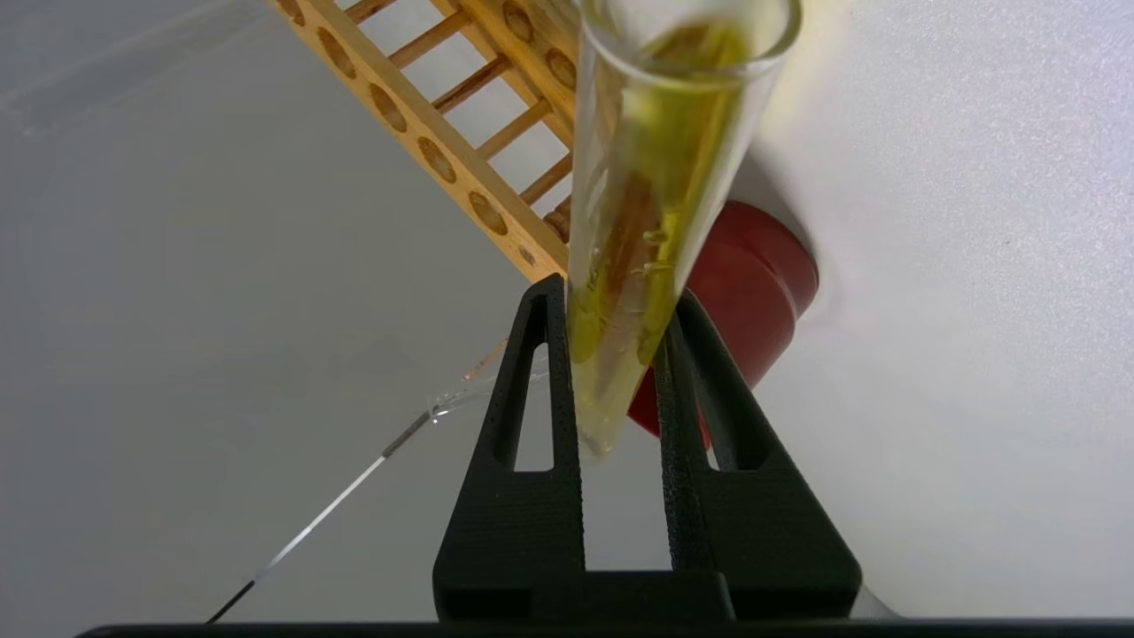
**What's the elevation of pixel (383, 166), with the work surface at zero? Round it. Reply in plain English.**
Its height is 0.05 meters.

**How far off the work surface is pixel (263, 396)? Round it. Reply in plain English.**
Its height is 0.22 meters.

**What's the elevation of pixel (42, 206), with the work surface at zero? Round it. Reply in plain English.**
It's 0.24 meters up.

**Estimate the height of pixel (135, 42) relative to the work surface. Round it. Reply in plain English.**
Its height is 0.12 meters.

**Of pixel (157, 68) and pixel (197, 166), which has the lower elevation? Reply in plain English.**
It's pixel (157, 68).

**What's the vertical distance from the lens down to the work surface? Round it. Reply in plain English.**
It's 0.16 meters up.

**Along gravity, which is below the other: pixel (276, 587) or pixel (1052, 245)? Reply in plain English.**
Pixel (1052, 245) is lower.

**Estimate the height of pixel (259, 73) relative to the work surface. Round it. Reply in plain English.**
Its height is 0.07 meters.

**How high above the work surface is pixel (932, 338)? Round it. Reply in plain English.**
Its height is 0.00 meters.

